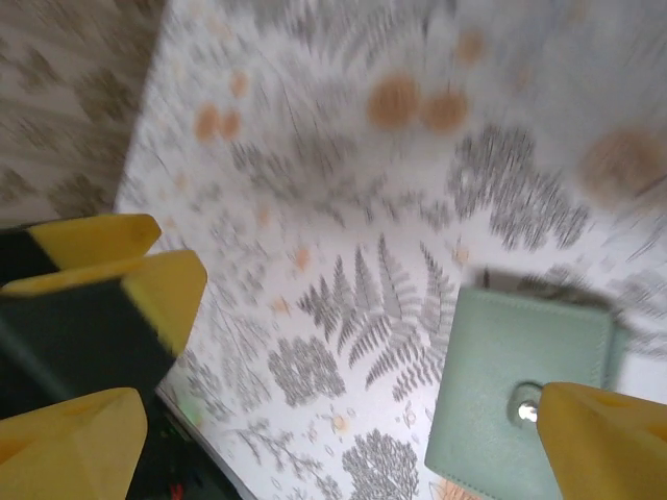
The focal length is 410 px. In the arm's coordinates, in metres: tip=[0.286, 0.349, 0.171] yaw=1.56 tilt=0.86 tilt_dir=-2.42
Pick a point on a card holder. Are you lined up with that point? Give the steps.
Card holder: pixel (513, 344)
Where the gripper would land if it went straight down: (518, 351)
Gap right in the image: about -0.002 m
Gap up in the image: about 0.003 m
Image right, in the arm's axes = (cos(yaw), sin(yaw)) = (cos(1.56), sin(1.56)) = (0.011, 1.000)
Image up, in the arm's axes = (-sin(yaw), cos(yaw)) = (-1.000, 0.011)
Move = gap right * image right + gap up * image up = -0.002 * (0.011, 1.000) + 0.003 * (-1.000, 0.011) = (-0.003, -0.002) m
New position = tip + move = (0.286, 0.349) + (-0.003, -0.002) = (0.283, 0.347) m
Length of the move = sqrt((-0.003)^2 + (-0.002)^2) = 0.004 m
Lined up (within 0.02 m)? 0.004 < 0.02, so yes
